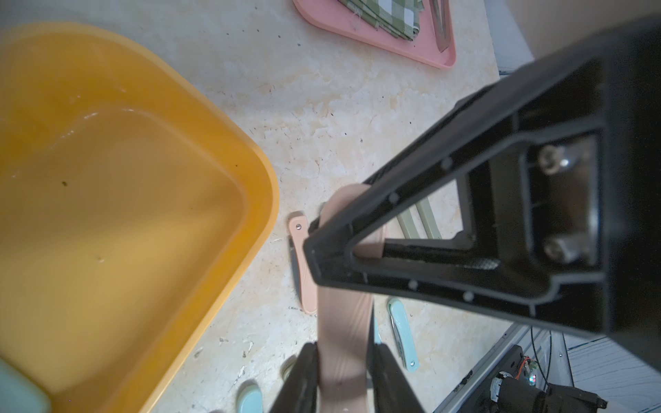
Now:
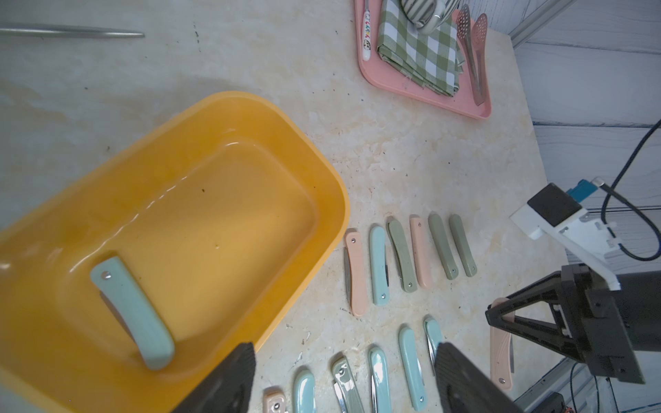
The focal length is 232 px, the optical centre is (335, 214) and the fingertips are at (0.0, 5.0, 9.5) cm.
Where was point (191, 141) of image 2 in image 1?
[18, 112]
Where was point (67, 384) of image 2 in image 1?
out of view
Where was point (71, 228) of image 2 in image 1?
out of view
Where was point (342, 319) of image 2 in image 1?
[292, 319]
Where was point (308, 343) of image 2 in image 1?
[252, 355]
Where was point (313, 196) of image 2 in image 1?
[238, 178]
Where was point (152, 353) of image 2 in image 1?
out of view
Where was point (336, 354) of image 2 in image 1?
[288, 358]
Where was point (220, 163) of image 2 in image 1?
[90, 143]
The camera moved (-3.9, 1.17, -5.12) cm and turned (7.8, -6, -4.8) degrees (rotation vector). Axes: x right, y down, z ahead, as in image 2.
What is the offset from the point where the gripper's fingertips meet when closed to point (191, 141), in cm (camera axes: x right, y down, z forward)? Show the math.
In image 1: (18, 112)
Lens distortion: small
Without the rotation = (18, 112) rotated by (-7.8, 6, 4.8) degrees = (98, 137)
Disparity in x = 98 - 191 = -93 px
Pixels from centre = 98 - 335 = -237 px
Depth = (focal length · move right - pixels from centre · move ahead) / disparity = (232 · (-3.9) - (-237) · (-5.12)) / (-93) = (-904.8 - 1213.44) / (-93) = -2118.24 / (-93) = 22.8 cm
Right of the camera ≈ -14.2 cm
Down from the camera ≈ -6.8 cm
Offset = (right, down, depth) - fingertips = (-14.2, -6.8, 22.8) - (0.0, 5.0, 9.5) = (-14.2, -11.8, 13.3) cm
Would closing now pinch that exact spot? no
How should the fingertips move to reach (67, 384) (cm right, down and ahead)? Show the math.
In image 1: out of view, so can't triangulate
Depth by eye ≈ 15.0 cm
Right of the camera ≈ -17.5 cm
Down from the camera ≈ 10.3 cm
Offset = (right, down, depth) - fingertips = (-17.5, 10.3, 15.0) - (0.0, 5.0, 9.5) = (-17.5, 5.3, 5.5) cm
Would closing now pinch that exact spot? no
